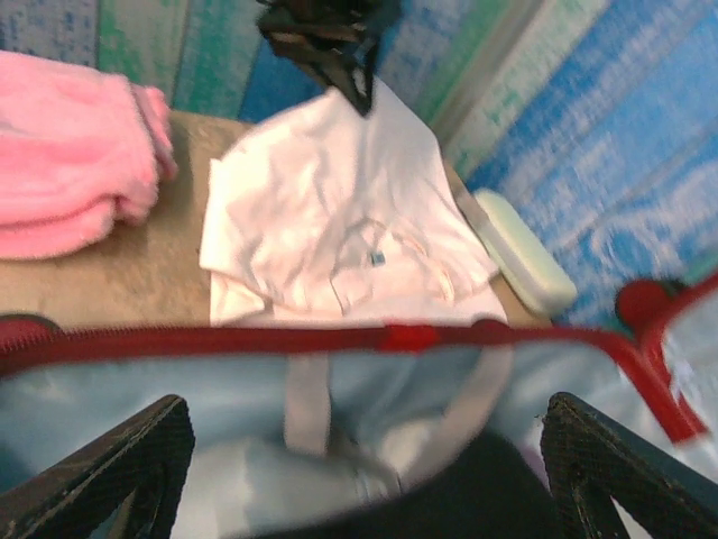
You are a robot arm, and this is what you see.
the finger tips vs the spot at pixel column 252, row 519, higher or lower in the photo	higher
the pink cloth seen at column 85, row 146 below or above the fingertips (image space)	above
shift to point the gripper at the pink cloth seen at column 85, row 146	left: 0.21 meters, up: 0.00 meters
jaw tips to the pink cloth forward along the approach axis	0.25 meters
